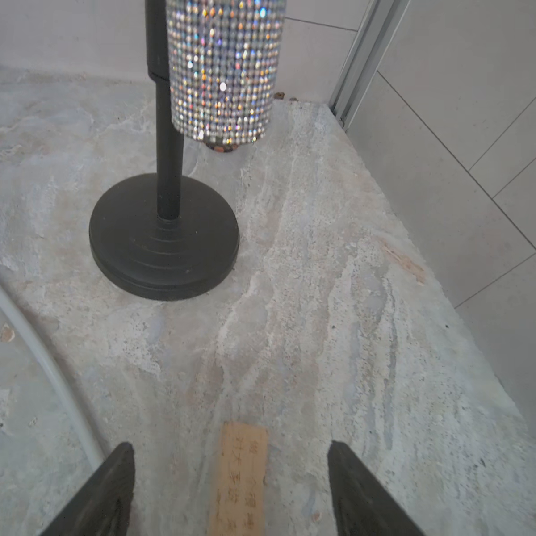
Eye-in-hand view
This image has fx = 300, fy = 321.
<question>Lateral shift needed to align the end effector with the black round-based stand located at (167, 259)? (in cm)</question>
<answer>Around 4.7 centimeters to the left.</answer>
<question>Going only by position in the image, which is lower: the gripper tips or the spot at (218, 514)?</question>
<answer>The spot at (218, 514) is lower in the image.</answer>
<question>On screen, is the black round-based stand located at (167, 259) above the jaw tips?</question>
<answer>Yes.</answer>
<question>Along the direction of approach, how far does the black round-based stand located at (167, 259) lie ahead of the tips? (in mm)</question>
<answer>I'd say 131 millimeters.</answer>
